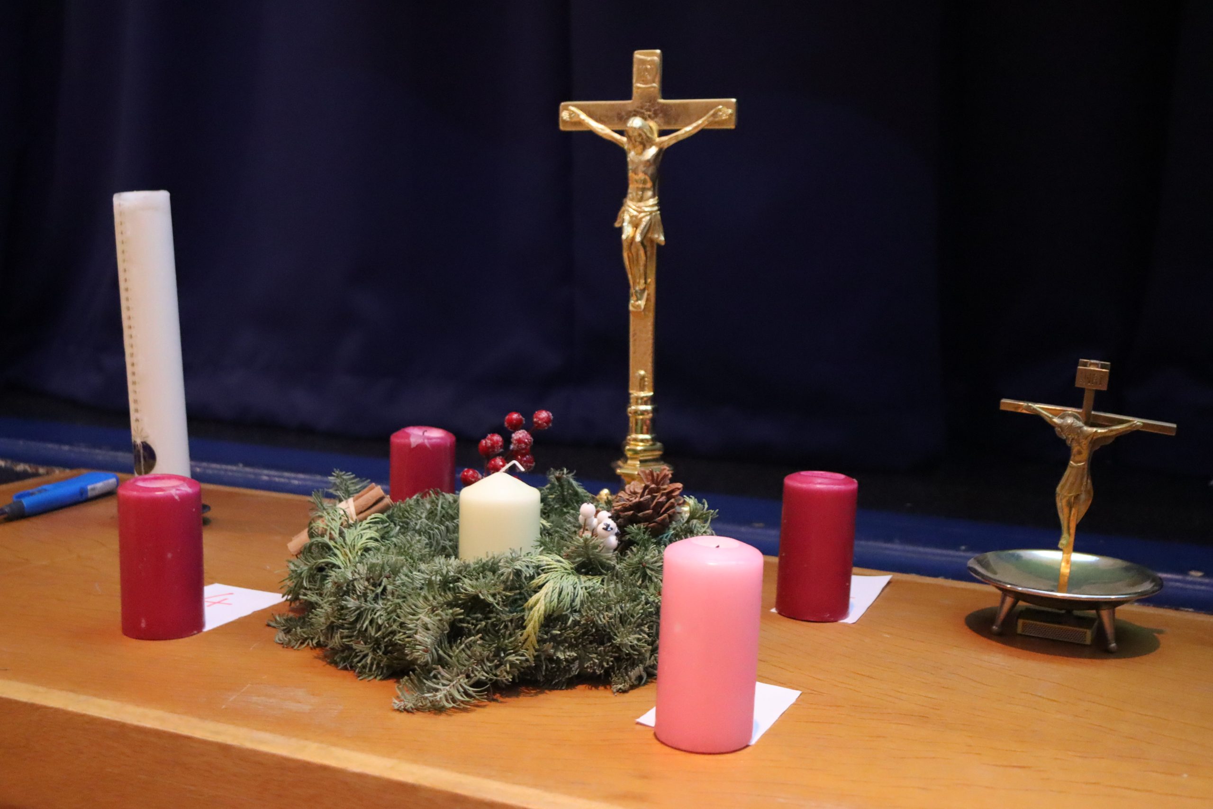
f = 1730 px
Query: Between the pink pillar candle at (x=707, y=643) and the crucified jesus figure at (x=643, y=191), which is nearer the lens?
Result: The pink pillar candle is closest.
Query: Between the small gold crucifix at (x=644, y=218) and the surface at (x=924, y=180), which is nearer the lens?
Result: The small gold crucifix at (x=644, y=218) is closest.
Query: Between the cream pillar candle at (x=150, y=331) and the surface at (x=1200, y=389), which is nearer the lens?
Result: The cream pillar candle at (x=150, y=331) is closest.
